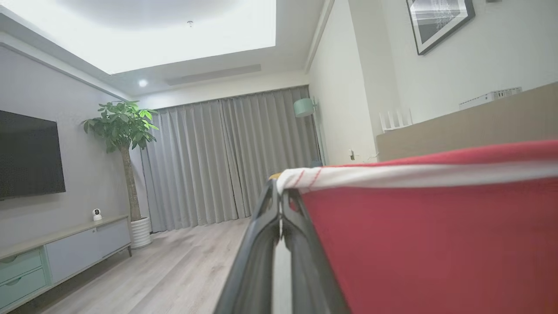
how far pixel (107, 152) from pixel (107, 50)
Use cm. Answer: 125.3 cm
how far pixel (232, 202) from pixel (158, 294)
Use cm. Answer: 213.1 cm
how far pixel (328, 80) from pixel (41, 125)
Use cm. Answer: 302.9 cm
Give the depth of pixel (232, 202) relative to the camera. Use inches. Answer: 142.8 in
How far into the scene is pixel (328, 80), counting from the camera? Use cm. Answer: 264.0 cm
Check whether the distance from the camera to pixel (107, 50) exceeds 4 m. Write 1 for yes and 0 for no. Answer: 0
